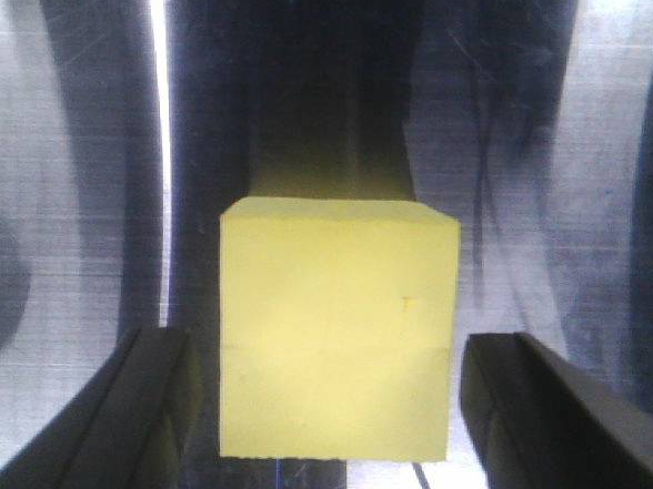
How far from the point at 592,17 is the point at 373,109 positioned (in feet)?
0.26

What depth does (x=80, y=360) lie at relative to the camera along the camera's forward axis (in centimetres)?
21.0

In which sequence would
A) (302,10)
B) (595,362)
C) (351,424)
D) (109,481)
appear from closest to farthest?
(109,481) < (351,424) < (302,10) < (595,362)

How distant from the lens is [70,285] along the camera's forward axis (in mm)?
205

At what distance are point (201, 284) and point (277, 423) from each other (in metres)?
0.08

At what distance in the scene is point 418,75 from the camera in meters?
0.19

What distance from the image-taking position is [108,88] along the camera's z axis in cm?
19.1

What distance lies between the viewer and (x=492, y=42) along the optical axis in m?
0.19

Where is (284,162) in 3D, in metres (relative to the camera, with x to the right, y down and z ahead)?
(-0.015, -0.030, 0.196)

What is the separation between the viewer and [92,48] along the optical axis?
18.9 cm

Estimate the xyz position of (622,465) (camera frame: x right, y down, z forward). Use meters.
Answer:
(0.038, 0.028, 0.072)

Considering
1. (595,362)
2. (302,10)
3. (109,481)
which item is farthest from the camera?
(595,362)

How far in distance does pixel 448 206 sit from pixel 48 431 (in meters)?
0.15

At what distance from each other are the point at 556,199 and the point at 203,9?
14.1 centimetres

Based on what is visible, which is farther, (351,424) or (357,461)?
(357,461)

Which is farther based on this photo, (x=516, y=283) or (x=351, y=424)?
(x=516, y=283)

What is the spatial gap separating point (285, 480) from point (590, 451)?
0.16m

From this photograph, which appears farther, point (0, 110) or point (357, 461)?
point (357, 461)

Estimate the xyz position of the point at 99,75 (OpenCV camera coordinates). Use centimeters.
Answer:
(-7.9, -5.9, 19.0)

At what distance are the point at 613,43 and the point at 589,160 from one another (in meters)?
0.04

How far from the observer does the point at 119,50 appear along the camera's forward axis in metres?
0.19

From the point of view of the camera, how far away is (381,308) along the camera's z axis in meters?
0.14

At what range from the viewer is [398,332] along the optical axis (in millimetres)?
143
